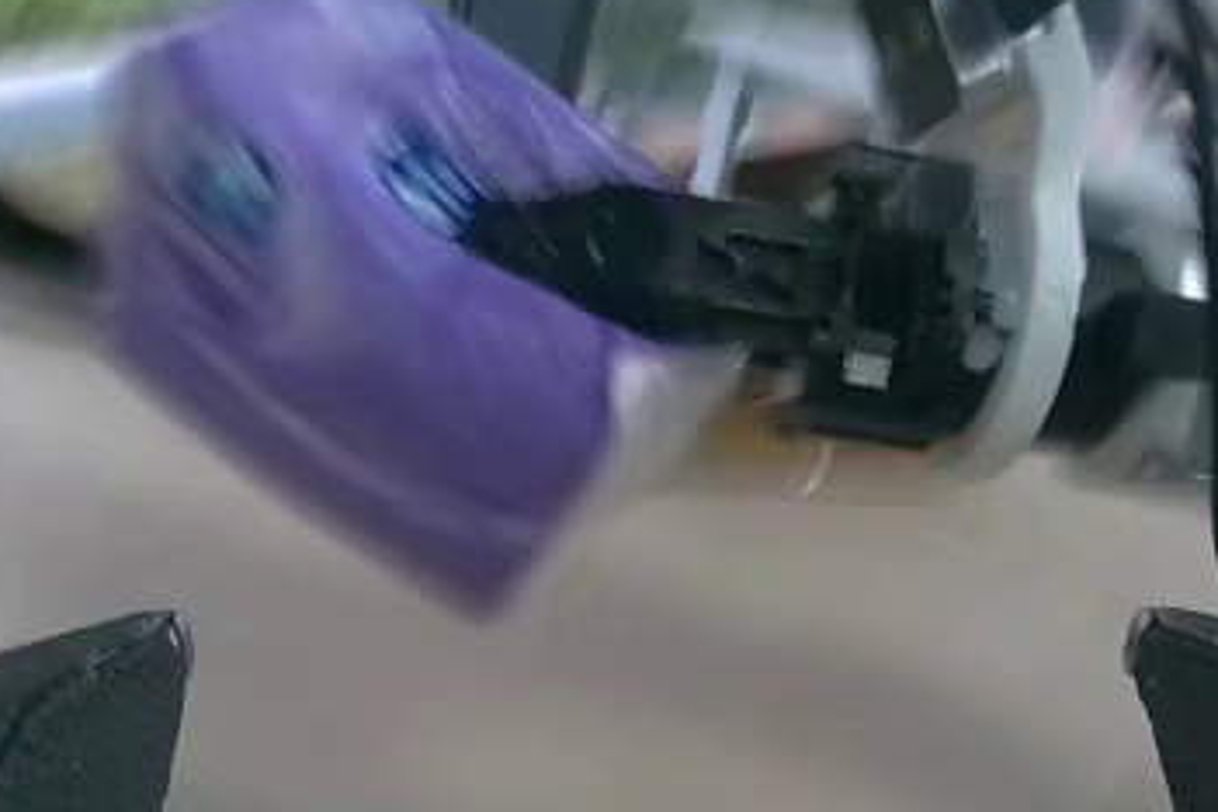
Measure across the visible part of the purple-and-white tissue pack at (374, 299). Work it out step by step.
Physical size ≈ 10.3 cm
Edge pixels: (254, 466), (534, 78)
Apparent size = √((534 − 254)² + (466 − 78)²) = 478 px
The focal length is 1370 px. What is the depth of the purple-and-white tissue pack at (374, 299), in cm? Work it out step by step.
Distance from the camera = focal length × physical size / apparent size = 1370 × 10.3 / 478 = 29.5 cm
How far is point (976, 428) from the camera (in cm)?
27.8
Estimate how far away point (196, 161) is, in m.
0.274
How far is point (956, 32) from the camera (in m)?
0.264
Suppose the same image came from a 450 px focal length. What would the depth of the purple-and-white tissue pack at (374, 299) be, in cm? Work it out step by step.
Distance from the camera = focal length × physical size / apparent size = 450 × 10.3 / 478 = 9.7 cm
